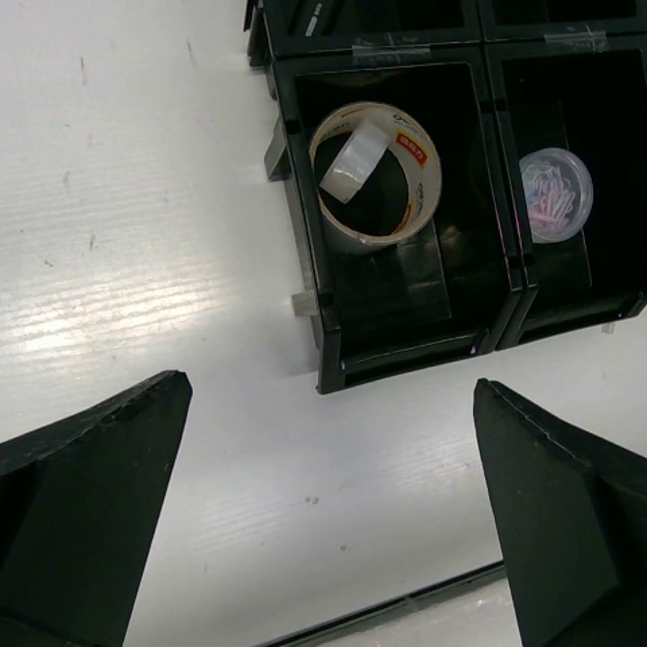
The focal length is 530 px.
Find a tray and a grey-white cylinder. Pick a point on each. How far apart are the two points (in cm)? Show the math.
Tray: at (324, 364), depth ≈ 29.5 cm
Grey-white cylinder: at (352, 165), depth ≈ 30.2 cm
Gap across the image ≈ 11.4 cm
Depth gap = 30.2 − 29.5 = 0.7 cm
Distance = √(gap across the image² + depth gap²) = √(11.4² + 0.7²) = 11.4 cm
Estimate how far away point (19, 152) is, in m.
0.30
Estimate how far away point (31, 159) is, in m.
0.30
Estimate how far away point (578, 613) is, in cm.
8.2
